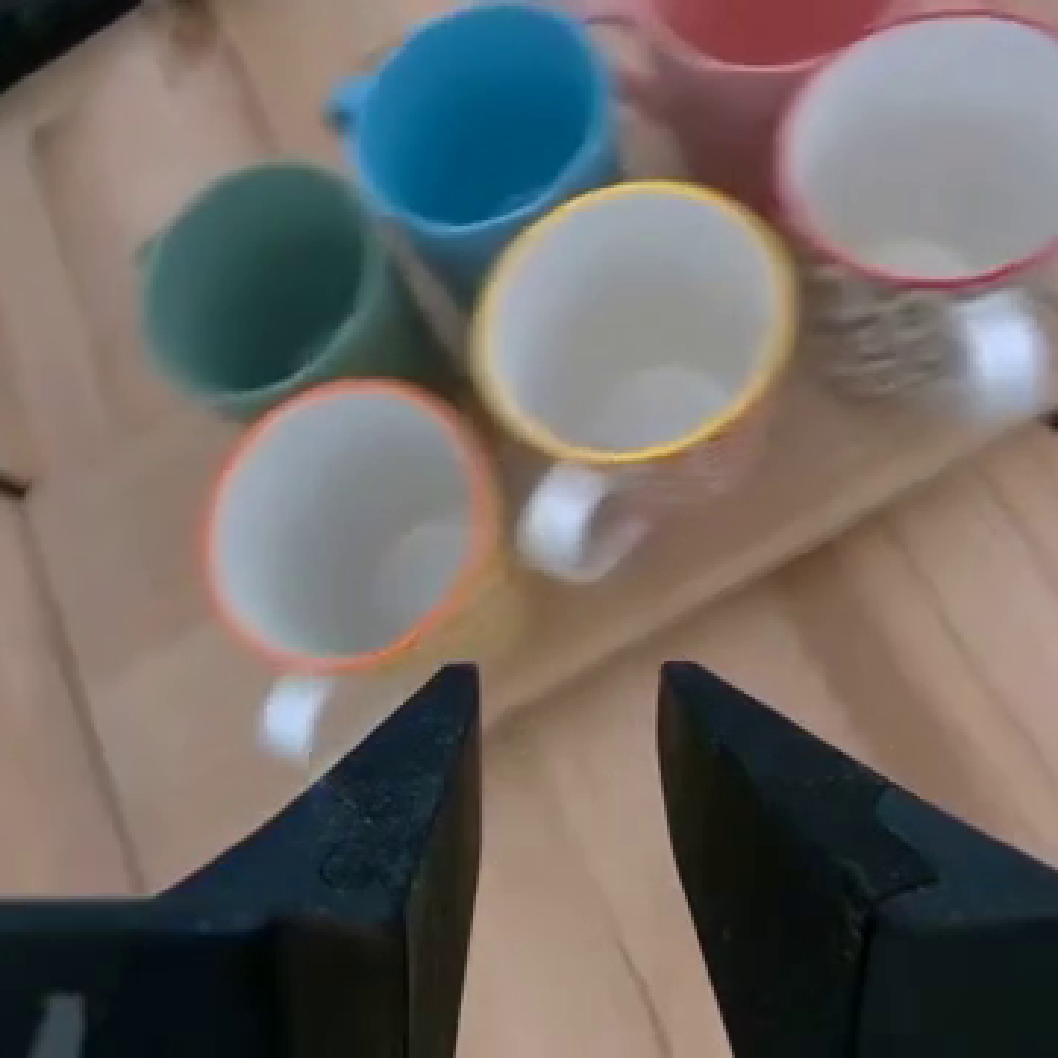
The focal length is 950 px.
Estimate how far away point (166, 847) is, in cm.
37.7
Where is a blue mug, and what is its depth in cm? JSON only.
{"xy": [474, 121], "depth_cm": 34.8}
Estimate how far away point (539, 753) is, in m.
0.39
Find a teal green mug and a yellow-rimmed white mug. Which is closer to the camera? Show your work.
Teal green mug: pixel (277, 310), depth ≈ 36.3 cm
Yellow-rimmed white mug: pixel (636, 307), depth ≈ 28.4 cm
Comparison: 28.4 < 36.3
Answer: yellow-rimmed white mug
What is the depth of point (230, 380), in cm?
35.2
